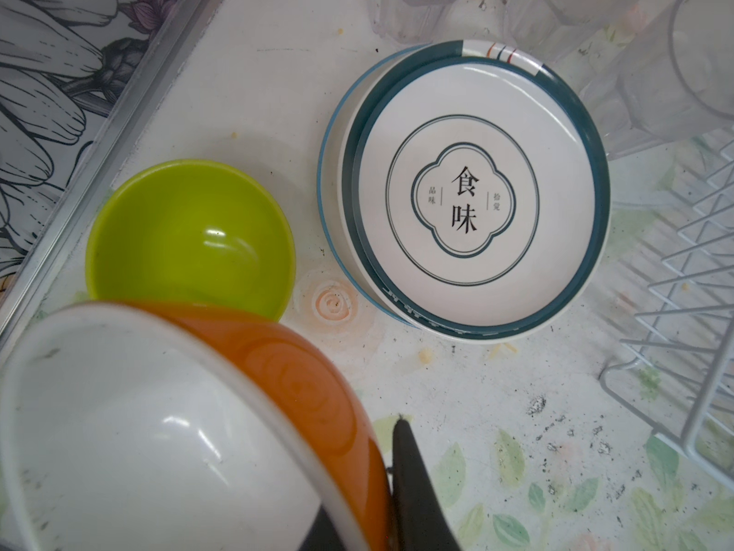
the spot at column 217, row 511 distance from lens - 12.2 cm
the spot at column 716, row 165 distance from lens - 26.9 cm
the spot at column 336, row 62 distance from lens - 24.3 cm
